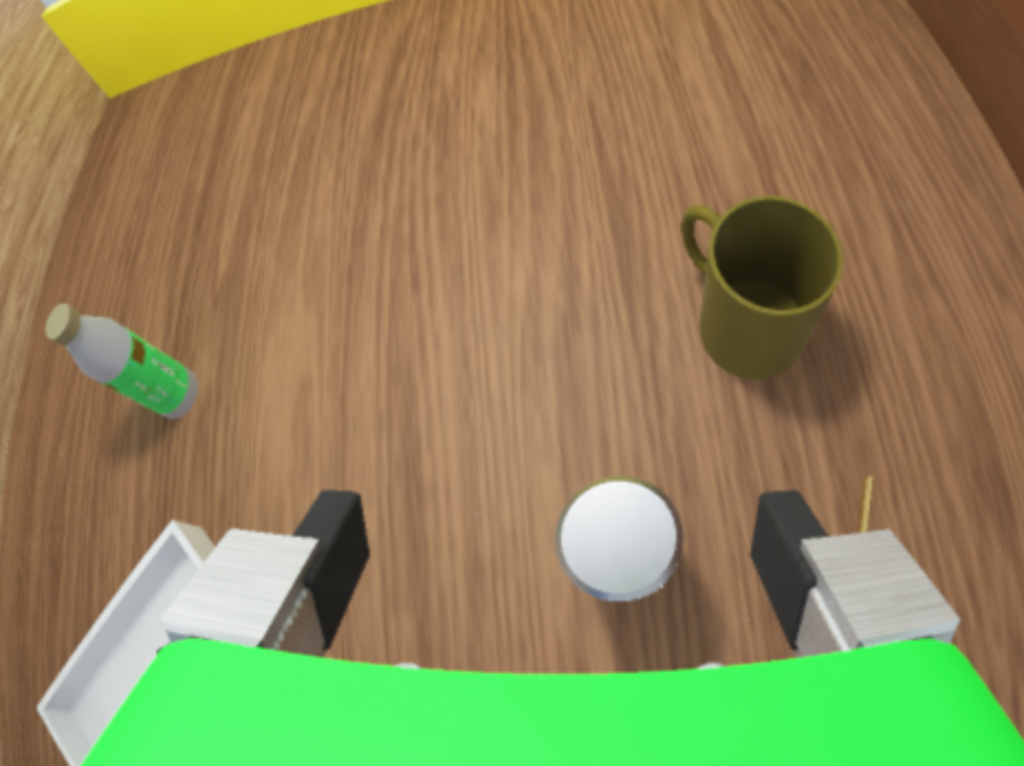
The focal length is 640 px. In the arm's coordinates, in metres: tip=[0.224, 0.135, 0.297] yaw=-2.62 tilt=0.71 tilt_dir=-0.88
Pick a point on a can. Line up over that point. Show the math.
Can: at (619, 538)
Where the gripper would land if lowered vertically: (619, 572)
Gap right in the image ≈ 0.000 m
Gap up in the image ≈ 0.018 m
Image right, in the arm's axes = (cos(yaw), sin(yaw)) = (cos(-2.62), sin(-2.62)) = (-0.867, -0.498)
Image up, in the arm's axes = (-sin(yaw), cos(yaw)) = (0.498, -0.867)
Move = gap right × image right + gap up × image up = 0.000 × (-0.867, -0.498) + 0.018 × (0.498, -0.867) = (0.009, -0.016) m
Target = tip + move = (0.224, 0.135) + (0.009, -0.016) = (0.233, 0.119) m
Length of the move = √(0.009² + (-0.016)²) = 0.018 m
Lined up before the move (within 0.02 m)? 0.018 < 0.02, so yes
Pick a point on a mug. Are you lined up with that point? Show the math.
Mug: at (765, 271)
Where the gripper would land if lowered vertically: (619, 572)
Gap right in the image ≈ 0.113 m
Gap up in the image ≈ 0.220 m
Image right, in the arm's axes = (cos(yaw), sin(yaw)) = (cos(-2.62), sin(-2.62)) = (-0.867, -0.498)
Image up, in the arm's axes = (-sin(yaw), cos(yaw)) = (0.498, -0.867)
Move = gap right × image right + gap up × image up = 0.113 × (-0.867, -0.498) + 0.220 × (0.498, -0.867) = (0.012, -0.247) m
Target = tip + move = (0.224, 0.135) + (0.012, -0.247) = (0.236, -0.112) m
Length of the move = √(0.012² + (-0.247)²) = 0.247 m
Lined up (within 0.02 m)? 0.247 ≥ 0.02, so no
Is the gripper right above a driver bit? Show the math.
Driver bit: at (866, 505)
Where the gripper would land if lowered vertically: (619, 572)
Gap right in the image ≈ 0.168 m
Gap up in the image ≈ 0.038 m
Image right, in the arm's axes = (cos(yaw), sin(yaw)) = (cos(-2.62), sin(-2.62)) = (-0.867, -0.498)
Image up, in the arm's axes = (-sin(yaw), cos(yaw)) = (0.498, -0.867)
Move = gap right × image right + gap up × image up = 0.168 × (-0.867, -0.498) + 0.038 × (0.498, -0.867) = (-0.127, -0.117) m
Target = tip + move = (0.224, 0.135) + (-0.127, -0.117) = (0.097, 0.018) m
Length of the move = √((-0.127)² + (-0.117)²) = 0.173 m
Lined up (within 0.02 m)? 0.173 ≥ 0.02, so no
